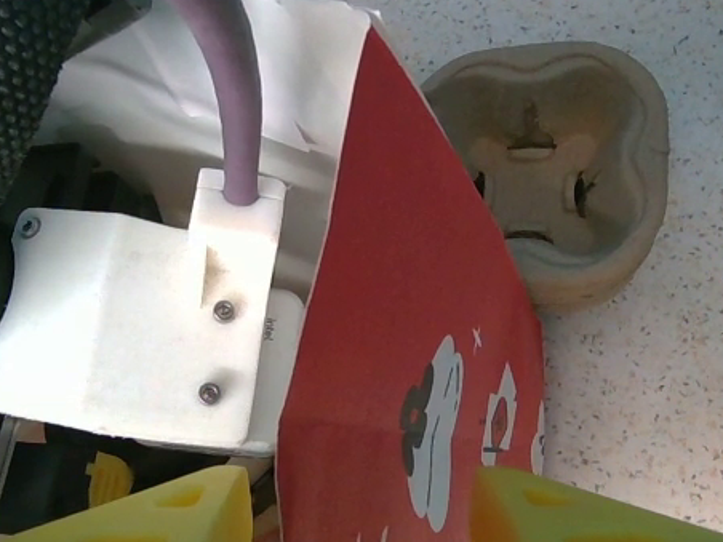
Guess how far point (653, 498) is from the lens.
[A] 144 mm [B] 288 mm [C] 72 mm
=> B
Guess how far point (341, 207) is from the lens.
[A] 87 mm [B] 59 mm [C] 127 mm [D] 186 mm
=> A
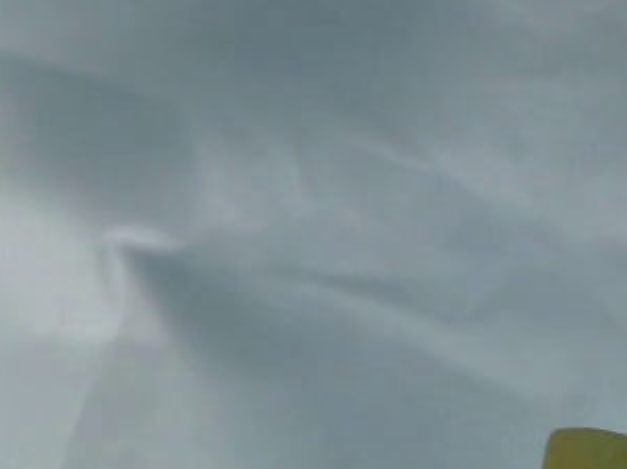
Guess how far point (250, 23) is from the lens.
[A] 48 mm [B] 158 mm [C] 286 mm [D] 87 mm
=> B
Guess how far point (42, 106) is from the lens.
[A] 73 mm [B] 151 mm
=> B
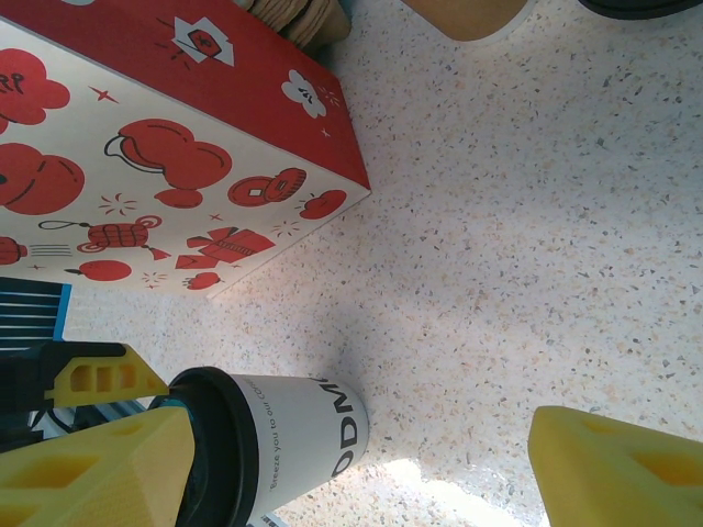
Guess how far point (20, 467) is from the lens.
[A] 138 mm [B] 66 mm
=> B
Guess how far point (513, 184) is from the lens.
[A] 116 mm [B] 512 mm [C] 244 mm [D] 55 mm
=> C
